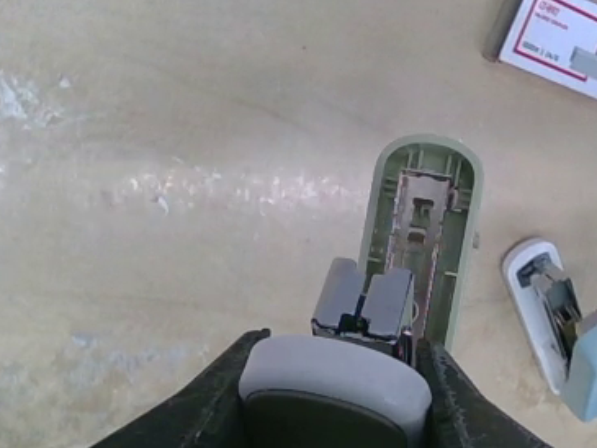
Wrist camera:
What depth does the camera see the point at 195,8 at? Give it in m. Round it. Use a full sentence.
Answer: From the lens, the point at 195,8 is about 0.26 meters away.
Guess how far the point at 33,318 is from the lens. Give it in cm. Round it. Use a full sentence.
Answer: Measured from the camera, the point at 33,318 is 30 centimeters away.
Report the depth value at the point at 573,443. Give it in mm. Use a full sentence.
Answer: The point at 573,443 has a depth from the camera of 422 millimeters.
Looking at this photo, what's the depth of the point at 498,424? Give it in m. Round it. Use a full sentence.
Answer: The point at 498,424 has a depth from the camera of 0.09 meters.
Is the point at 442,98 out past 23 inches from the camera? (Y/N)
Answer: N
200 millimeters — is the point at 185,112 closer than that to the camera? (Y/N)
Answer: N
